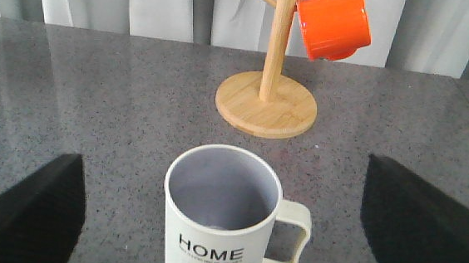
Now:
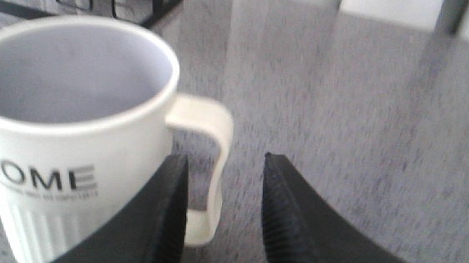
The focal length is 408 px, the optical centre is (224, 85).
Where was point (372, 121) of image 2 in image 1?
[119, 119]
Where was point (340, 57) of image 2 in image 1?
[113, 75]
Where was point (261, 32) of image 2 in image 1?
[56, 63]
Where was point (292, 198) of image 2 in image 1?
on the gripper
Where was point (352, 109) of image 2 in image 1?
[108, 113]
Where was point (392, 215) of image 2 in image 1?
[109, 175]
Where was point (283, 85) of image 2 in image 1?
[62, 103]
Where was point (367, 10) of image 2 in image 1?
[146, 33]
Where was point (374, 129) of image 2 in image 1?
[119, 124]
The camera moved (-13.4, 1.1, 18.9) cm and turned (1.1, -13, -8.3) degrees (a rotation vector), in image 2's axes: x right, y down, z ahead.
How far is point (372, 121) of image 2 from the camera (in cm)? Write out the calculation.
Same point in image 1: (119, 119)
Lens distortion: small
Corrected for the turn = (119, 119) rotated by (-1.1, 13, 8.3) degrees = (209, 117)
Shift in x = 209 - 372 = -163 px
Pixels from centre = 209 - 224 = -15 px
Depth = (focal length * move right - pixels from centre * move ahead) / shift = (408 * (-13.4) - (-15) * 18.9) / (-163) = (-5467.2 - (-283.5)) / (-163) = -5183.7 / (-163) = 31.8 cm
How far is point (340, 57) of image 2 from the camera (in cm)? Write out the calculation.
Same point in image 1: (113, 75)
Lens distortion: small
Corrected for the turn = (113, 75) rotated by (-1.1, 13, 8.3) degrees = (210, 74)
Shift in x = 210 - 340 = -130 px
Pixels from centre = 210 - 224 = -14 px
Depth = (focal length * move right - pixels from centre * move ahead) / shift = (408 * (-13.4) - (-14) * 18.9) / (-130) = (-5467.2 - (-264.6)) / (-130) = -5202.6 / (-130) = 40.0 cm
